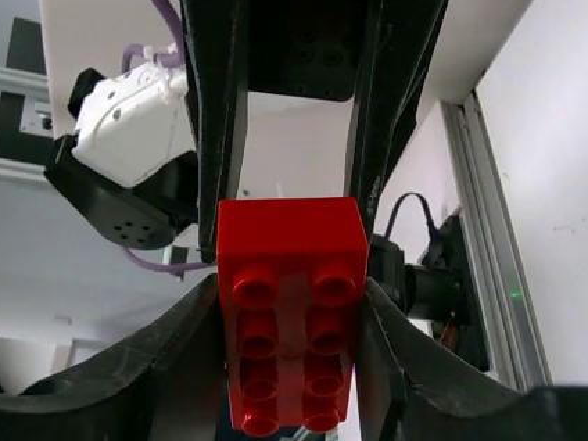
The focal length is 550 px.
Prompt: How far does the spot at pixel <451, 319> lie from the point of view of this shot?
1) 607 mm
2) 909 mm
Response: 1) 607 mm

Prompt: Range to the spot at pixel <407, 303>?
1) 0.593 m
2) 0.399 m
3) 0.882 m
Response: 1) 0.593 m

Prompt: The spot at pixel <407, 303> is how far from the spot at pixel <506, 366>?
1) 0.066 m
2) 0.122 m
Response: 2) 0.122 m

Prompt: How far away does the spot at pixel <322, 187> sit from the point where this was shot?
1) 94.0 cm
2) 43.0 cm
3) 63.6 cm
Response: 1) 94.0 cm

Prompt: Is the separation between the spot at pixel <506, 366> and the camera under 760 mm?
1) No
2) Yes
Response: 2) Yes

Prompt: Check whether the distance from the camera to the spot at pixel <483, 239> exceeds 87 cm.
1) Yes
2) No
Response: 2) No

